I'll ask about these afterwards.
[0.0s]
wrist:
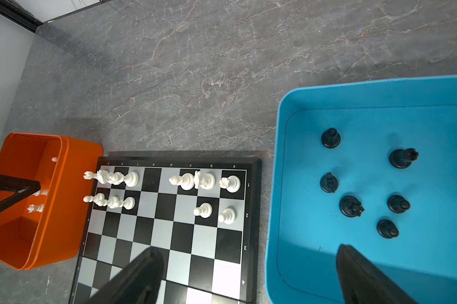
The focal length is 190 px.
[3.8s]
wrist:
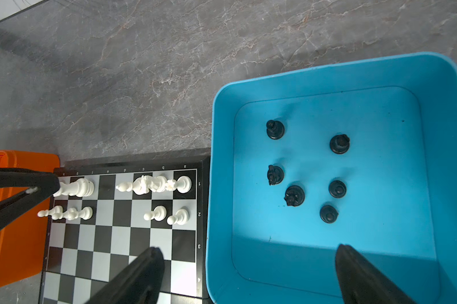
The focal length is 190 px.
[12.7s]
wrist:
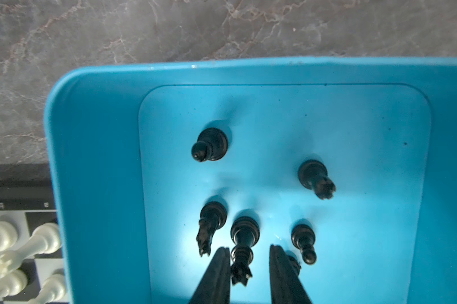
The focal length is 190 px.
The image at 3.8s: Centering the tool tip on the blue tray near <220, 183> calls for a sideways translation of 0.025 m left.
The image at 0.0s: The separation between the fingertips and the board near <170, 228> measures 0.186 m.
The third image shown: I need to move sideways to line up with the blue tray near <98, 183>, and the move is 0.071 m left.
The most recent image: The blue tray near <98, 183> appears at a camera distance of 0.093 m.
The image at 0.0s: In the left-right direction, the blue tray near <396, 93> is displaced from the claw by 0.137 m right.
